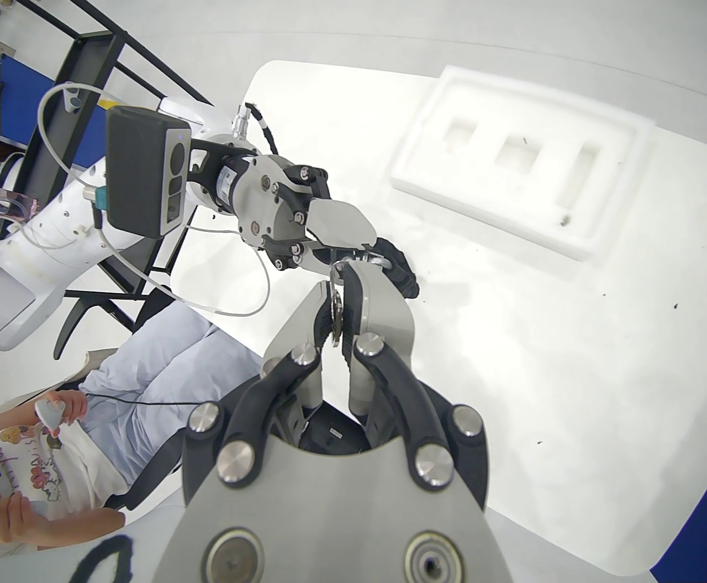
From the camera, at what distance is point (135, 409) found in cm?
64.9

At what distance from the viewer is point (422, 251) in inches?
16.95

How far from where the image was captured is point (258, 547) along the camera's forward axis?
4.6 cm

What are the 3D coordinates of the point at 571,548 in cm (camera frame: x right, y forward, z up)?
(32.1, 31.1, -36.7)

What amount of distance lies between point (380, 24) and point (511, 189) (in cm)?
141.4

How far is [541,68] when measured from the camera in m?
0.917

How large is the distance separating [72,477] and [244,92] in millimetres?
1823

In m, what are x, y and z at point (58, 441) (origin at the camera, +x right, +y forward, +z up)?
(-0.690, 0.587, -0.387)

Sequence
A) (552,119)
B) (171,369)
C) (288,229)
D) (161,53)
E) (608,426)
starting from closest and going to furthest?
(288,229) → (608,426) → (552,119) → (171,369) → (161,53)

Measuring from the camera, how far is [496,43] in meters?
0.990

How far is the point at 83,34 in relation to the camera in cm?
71.2

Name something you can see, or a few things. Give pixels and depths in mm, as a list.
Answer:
- white foam tray (525,165): 358 mm

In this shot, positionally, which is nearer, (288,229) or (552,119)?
(288,229)

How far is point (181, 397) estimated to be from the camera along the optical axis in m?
0.632

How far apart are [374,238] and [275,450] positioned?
6.42 inches

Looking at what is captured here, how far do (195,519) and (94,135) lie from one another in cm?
247.0

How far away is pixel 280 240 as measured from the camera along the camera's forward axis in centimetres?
21.8

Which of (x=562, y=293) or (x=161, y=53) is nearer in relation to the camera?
(x=562, y=293)
